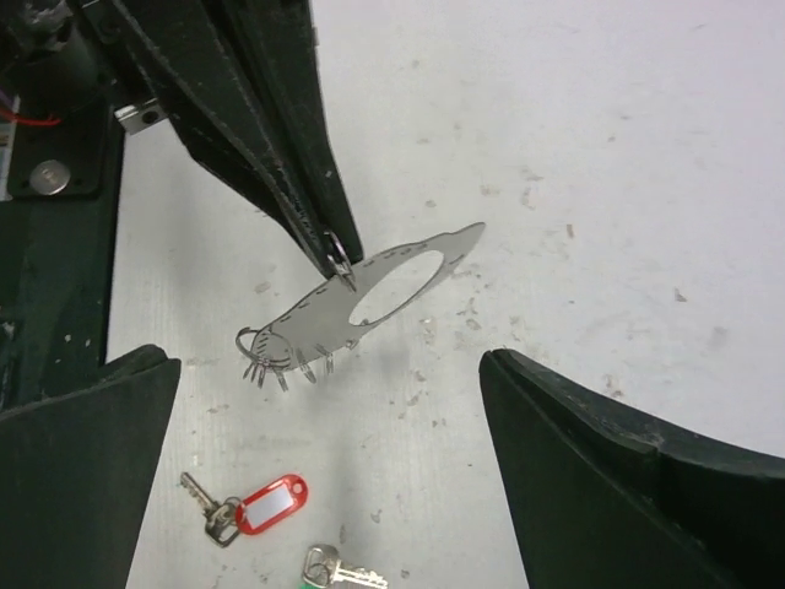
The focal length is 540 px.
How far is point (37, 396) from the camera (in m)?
0.356
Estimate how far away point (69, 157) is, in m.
0.409
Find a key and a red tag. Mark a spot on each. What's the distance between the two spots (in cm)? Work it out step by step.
Key: at (220, 512), depth ≈ 33.6 cm
Red tag: at (281, 497), depth ≈ 33.8 cm
Offset across the image ≈ 4.0 cm
Depth offset = 33.8 - 33.6 = 0.2 cm
Straight-line distance = √(offset across the image² + depth offset²) = √(4.0² + 0.2²) = 4.0 cm
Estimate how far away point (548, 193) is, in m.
0.421
